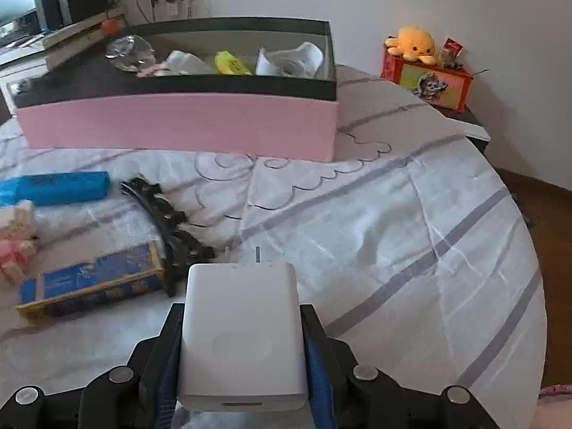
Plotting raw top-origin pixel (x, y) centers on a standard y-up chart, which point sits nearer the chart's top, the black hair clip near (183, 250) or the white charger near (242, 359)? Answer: The white charger
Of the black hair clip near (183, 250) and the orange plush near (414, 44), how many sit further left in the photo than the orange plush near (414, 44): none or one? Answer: One
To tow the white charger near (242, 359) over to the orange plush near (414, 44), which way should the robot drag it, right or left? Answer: Right
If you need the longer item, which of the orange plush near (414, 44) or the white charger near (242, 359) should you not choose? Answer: The white charger
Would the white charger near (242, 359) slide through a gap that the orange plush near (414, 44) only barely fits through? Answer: Yes
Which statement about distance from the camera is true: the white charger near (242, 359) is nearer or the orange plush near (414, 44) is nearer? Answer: The white charger is nearer
